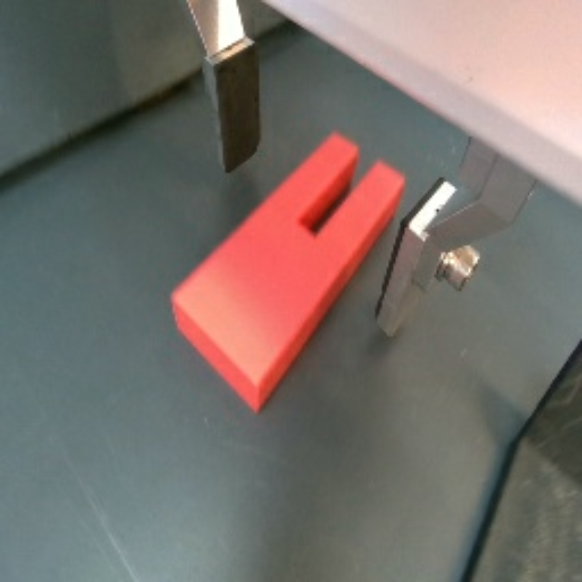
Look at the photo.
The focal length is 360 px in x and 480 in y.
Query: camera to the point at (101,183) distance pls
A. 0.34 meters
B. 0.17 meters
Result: B. 0.17 meters
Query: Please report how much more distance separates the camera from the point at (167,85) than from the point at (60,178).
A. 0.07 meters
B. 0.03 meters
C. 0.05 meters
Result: B. 0.03 meters
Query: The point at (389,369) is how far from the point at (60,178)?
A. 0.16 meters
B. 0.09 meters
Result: A. 0.16 meters
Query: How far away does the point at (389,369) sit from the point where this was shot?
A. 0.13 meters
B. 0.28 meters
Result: A. 0.13 meters
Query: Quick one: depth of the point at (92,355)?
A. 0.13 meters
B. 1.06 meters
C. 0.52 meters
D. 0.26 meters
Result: A. 0.13 meters
